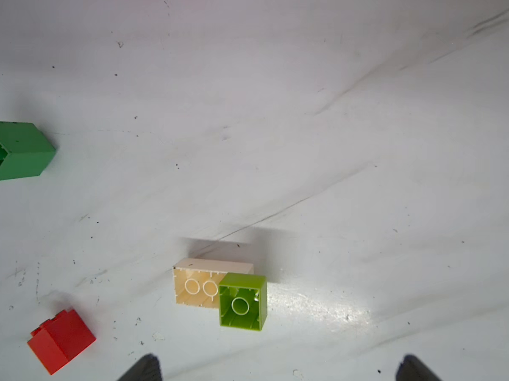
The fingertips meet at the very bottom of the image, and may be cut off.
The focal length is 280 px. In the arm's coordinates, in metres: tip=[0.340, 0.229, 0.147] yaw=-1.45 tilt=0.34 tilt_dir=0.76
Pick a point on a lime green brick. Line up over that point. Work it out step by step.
Lime green brick: at (11, 150)
Where the gripper would land: (315, 248)
Error right in the image ≈ -0.231 m
Error up in the image ≈ 0.070 m
Image right, in the arm's axes = (cos(yaw), sin(yaw)) = (cos(-1.45), sin(-1.45)) = (0.121, -0.993)
Image up, in the arm's axes = (-sin(yaw), cos(yaw)) = (0.993, 0.121)
Move = error right · image right + error up · image up = -0.231 · (0.121, -0.993) + 0.070 · (0.993, 0.121) = (0.042, 0.238) m
New position = tip + move = (0.340, 0.229) + (0.042, 0.238) = (0.382, 0.467) m
Length of the move = √(0.042² + 0.238²) = 0.242 m
Lined up to begin with (within 0.02 m)? 0.242 ≥ 0.02, so no
